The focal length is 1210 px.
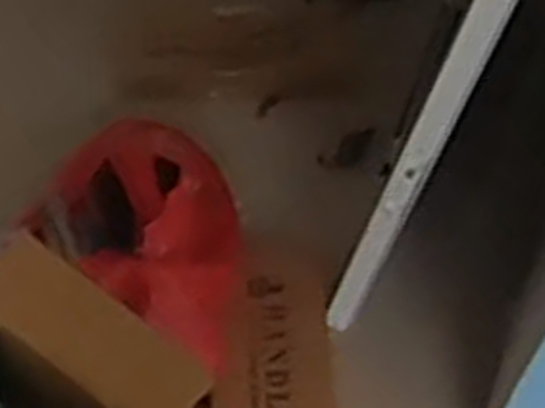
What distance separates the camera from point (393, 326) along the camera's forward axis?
5.256 ft

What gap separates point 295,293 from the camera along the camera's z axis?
1.66 meters

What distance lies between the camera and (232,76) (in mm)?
1924

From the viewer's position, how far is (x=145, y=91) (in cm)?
180.0

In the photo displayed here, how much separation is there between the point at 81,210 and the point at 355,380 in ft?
1.50

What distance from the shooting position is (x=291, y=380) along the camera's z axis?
1558 millimetres

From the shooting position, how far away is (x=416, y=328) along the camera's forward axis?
1610 mm

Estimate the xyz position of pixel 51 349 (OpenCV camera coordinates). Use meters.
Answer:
(-0.249, 0.164, 1.337)

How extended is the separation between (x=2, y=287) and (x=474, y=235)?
4.208 ft

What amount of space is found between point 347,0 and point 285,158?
306 mm

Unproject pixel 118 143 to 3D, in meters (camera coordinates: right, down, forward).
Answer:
(-0.203, -0.080, 1.587)

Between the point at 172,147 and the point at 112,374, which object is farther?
the point at 172,147

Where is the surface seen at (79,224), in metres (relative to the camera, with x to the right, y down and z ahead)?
(-0.275, 0.028, 1.712)

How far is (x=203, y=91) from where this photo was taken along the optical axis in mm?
1835

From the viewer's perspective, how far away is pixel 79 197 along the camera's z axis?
1.69 m

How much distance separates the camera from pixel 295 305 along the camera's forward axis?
1.65 meters

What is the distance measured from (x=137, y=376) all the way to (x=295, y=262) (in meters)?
0.43

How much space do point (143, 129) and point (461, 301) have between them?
0.49 meters

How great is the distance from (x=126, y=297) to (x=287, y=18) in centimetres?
73.9
